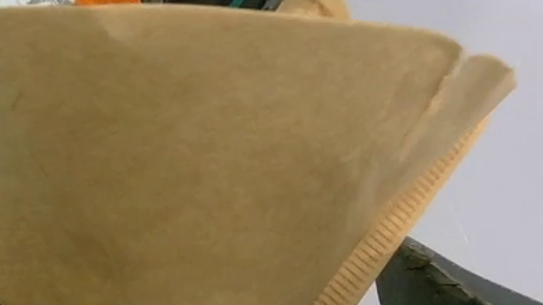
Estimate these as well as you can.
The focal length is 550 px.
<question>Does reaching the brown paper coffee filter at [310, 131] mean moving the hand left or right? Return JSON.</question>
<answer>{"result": "right"}</answer>
